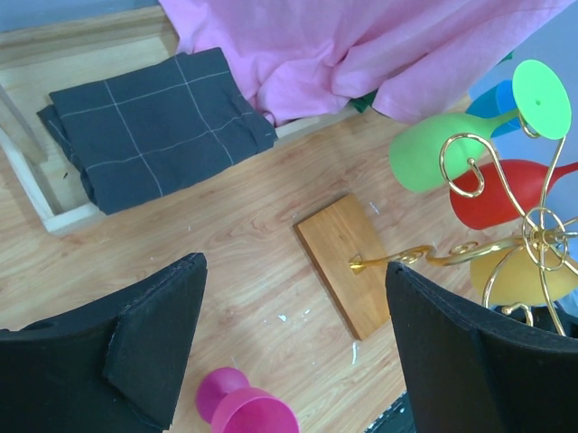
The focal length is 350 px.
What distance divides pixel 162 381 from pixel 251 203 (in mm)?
449

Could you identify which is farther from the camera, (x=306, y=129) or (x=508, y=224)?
(x=508, y=224)

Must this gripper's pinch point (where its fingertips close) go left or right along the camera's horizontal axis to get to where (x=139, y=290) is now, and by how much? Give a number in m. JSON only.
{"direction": "left", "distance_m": 0.044}

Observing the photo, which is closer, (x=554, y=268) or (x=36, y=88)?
(x=554, y=268)

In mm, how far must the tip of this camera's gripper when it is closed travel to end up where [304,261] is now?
418

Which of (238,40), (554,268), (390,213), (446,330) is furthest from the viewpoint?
(390,213)

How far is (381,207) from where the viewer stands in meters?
0.641

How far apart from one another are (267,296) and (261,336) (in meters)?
0.058

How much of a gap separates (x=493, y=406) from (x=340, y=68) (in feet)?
1.670

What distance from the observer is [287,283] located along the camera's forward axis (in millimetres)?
546

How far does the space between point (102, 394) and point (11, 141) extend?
437 millimetres

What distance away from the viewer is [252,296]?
522 mm

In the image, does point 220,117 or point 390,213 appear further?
point 390,213

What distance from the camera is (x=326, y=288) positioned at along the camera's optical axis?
570mm

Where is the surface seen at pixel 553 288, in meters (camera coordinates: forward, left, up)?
(0.369, -0.274, -0.073)

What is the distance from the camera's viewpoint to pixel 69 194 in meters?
0.445

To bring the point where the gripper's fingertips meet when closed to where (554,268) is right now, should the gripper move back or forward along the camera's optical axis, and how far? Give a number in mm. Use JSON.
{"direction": "forward", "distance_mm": 156}

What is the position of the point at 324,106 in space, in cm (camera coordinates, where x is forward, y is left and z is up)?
(54.7, -4.7, 17.5)

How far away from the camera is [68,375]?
61 mm

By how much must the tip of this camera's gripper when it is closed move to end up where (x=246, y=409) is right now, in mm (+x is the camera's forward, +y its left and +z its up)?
(249, 54, -198)

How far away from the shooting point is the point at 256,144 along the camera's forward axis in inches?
18.61

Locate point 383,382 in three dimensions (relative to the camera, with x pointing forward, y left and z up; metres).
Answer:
(0.582, -0.147, -0.270)

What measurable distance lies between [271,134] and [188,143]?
0.111m

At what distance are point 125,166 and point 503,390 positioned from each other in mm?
441

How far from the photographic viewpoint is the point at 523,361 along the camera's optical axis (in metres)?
0.058

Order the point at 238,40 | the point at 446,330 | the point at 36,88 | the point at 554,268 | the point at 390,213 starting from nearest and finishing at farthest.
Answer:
the point at 446,330, the point at 554,268, the point at 36,88, the point at 238,40, the point at 390,213
